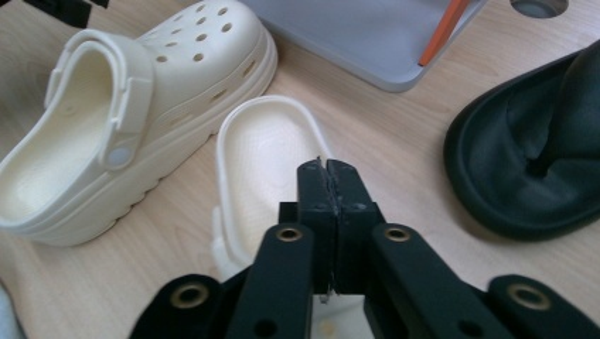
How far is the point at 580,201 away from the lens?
198 millimetres

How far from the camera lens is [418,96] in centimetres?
27.0

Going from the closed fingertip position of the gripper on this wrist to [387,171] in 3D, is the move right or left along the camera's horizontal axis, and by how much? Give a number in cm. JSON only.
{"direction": "right", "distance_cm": 6.1}

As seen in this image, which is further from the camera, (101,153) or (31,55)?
(31,55)

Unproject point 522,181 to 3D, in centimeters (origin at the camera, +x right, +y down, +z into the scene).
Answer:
(15.2, 0.8, 20.7)

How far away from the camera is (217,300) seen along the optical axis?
0.183 feet

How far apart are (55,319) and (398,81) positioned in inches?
12.97

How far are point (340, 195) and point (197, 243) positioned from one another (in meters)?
0.184

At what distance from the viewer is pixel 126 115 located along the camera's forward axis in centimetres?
20.0

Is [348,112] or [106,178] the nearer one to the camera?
[106,178]

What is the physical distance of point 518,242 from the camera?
20.9 centimetres

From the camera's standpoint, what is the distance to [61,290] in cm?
23.7

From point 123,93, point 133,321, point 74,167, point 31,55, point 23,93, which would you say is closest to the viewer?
point 123,93

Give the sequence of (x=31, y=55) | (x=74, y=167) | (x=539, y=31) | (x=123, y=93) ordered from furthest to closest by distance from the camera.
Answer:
(x=31, y=55), (x=539, y=31), (x=74, y=167), (x=123, y=93)

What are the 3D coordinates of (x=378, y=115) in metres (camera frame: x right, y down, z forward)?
(0.069, -0.047, 0.268)

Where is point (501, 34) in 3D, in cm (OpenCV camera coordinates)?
(19.2, -12.8, 28.9)

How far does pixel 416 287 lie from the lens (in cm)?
5.5

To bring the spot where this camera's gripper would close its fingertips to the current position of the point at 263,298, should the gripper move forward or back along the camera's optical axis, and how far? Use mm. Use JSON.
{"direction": "back", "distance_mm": 59}

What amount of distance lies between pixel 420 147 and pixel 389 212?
0.204 feet

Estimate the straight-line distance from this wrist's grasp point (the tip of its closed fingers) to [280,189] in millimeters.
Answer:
108

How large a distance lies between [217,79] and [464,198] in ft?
0.669

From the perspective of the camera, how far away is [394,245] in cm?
6.8

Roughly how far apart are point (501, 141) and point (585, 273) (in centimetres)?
9.7

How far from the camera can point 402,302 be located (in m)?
0.056

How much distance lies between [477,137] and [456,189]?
1.72 inches

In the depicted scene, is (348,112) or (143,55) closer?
(143,55)

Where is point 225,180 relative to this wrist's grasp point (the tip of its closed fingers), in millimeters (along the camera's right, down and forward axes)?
(-60, 1, 102)
